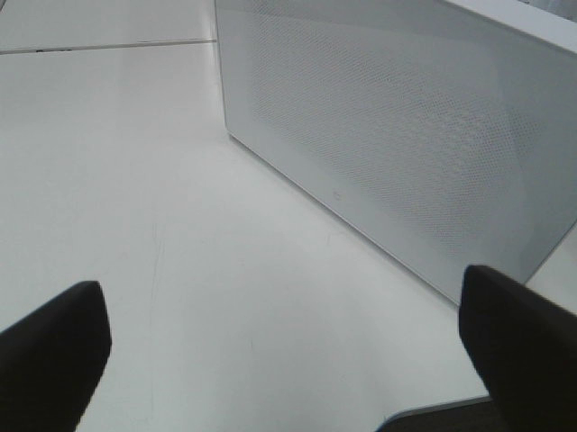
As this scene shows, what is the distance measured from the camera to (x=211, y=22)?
74.6cm

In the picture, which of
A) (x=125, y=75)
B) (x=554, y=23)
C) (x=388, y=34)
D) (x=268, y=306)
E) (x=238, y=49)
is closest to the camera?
(x=554, y=23)

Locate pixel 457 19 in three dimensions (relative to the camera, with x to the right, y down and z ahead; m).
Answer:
(0.100, -0.104, 0.264)

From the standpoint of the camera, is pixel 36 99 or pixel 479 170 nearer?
pixel 479 170

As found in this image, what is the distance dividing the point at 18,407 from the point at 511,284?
0.348 ft

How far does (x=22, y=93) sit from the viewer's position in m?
0.604

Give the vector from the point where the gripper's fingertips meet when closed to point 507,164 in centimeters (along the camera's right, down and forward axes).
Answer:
(14.2, -5.2, 16.8)

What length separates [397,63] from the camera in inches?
12.18

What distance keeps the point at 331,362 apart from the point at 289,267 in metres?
0.098

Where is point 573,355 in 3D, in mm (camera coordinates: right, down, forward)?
(51, 28, 79)

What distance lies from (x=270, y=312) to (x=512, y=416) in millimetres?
315

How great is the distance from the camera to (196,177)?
512 millimetres

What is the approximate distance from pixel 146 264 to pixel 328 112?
226 millimetres

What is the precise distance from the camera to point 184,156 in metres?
0.534

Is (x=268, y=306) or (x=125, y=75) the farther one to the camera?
(x=125, y=75)

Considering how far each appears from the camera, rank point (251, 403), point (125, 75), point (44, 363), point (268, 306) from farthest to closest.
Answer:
point (125, 75), point (268, 306), point (251, 403), point (44, 363)

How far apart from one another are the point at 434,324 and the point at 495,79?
0.229 metres

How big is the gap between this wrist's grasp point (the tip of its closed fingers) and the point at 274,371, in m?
0.272

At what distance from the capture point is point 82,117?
0.575 metres

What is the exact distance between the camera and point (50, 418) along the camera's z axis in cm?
9.3

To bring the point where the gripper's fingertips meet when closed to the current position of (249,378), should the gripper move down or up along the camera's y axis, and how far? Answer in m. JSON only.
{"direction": "down", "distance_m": 0.117}

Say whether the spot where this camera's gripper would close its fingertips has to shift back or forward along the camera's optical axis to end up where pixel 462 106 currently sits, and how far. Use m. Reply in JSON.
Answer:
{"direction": "forward", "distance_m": 0.170}

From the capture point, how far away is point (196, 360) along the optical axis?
1.223ft

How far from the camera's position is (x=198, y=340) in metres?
0.384

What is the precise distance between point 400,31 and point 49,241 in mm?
380

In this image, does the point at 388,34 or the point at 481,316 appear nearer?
the point at 481,316

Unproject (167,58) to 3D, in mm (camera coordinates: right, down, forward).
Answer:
(-179, -206, 671)
